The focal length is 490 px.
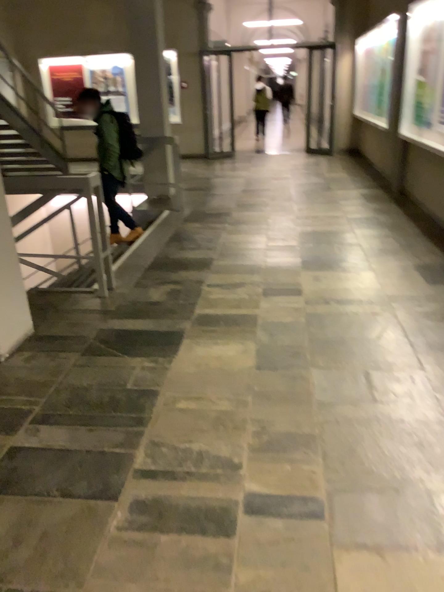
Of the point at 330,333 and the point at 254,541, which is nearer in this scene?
the point at 254,541

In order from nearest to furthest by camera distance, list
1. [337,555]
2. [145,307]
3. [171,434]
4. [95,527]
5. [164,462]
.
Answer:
[337,555] → [95,527] → [164,462] → [171,434] → [145,307]

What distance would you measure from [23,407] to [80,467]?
0.58 meters

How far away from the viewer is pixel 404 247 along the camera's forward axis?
4.45 metres

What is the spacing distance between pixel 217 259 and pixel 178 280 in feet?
1.96

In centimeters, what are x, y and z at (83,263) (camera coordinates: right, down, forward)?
(-115, -22, 408)

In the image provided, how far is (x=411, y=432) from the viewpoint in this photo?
2.13m

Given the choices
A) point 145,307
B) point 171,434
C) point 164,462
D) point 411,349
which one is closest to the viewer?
point 164,462

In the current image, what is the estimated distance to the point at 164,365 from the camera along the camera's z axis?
2732mm

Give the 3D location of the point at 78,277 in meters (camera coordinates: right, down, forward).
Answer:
(-1.14, -0.10, 3.92)

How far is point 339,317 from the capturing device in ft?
10.6

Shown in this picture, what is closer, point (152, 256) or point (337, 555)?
point (337, 555)

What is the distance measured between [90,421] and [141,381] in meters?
0.38

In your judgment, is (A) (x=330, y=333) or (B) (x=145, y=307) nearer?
(A) (x=330, y=333)

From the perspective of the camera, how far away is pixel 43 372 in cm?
269

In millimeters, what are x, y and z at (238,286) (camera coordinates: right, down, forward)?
(133, -21, 3781)

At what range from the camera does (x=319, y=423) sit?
2195 mm

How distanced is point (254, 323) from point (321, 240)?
1.85 meters

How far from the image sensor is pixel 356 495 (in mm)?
1809

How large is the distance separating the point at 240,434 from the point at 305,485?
38 cm

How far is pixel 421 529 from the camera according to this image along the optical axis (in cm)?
166

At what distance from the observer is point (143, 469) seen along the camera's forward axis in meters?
1.96

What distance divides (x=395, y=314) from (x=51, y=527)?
2.41m
